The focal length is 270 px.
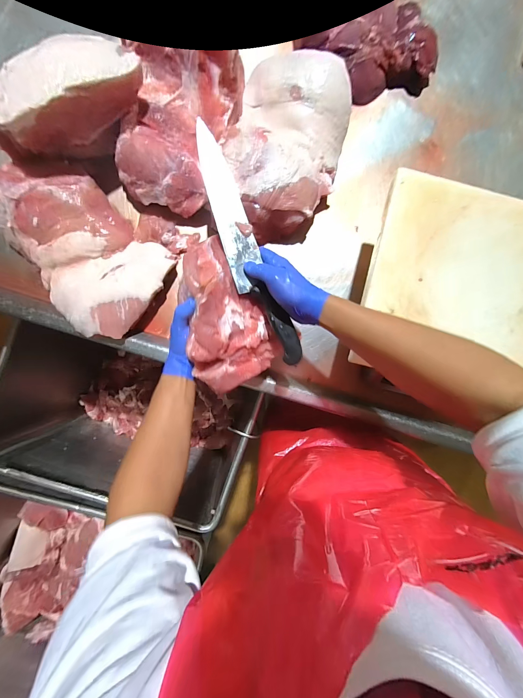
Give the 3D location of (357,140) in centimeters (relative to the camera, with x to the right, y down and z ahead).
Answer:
(19.6, -42.6, 56.2)

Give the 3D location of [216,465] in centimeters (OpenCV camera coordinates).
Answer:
(-16.7, 43.4, 102.4)

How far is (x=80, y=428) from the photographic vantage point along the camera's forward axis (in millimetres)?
1025

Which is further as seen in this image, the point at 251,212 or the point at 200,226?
the point at 200,226

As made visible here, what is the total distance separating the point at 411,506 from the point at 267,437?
463 mm

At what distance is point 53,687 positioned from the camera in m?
0.185

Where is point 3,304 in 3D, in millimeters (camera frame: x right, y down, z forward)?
(-452, -78, 480)

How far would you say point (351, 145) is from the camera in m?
0.564

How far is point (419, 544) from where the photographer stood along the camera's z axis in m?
0.194

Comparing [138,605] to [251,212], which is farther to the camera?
[251,212]

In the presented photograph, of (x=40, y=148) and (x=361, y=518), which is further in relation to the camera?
(x=40, y=148)

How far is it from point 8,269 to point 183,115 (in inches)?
16.47

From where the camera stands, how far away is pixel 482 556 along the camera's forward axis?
0.553ft

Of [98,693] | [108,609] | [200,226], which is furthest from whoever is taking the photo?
[200,226]

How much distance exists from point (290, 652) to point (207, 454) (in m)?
1.003

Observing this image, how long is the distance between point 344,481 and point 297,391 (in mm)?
212

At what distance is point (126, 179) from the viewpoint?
0.478 metres

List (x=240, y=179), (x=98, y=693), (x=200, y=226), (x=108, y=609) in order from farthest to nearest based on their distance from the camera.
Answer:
(x=200, y=226), (x=240, y=179), (x=108, y=609), (x=98, y=693)

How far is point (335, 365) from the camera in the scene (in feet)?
1.808

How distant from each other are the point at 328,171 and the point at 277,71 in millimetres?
182

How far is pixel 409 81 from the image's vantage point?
531 mm

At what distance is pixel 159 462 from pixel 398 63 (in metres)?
0.803

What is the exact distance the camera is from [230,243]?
400mm
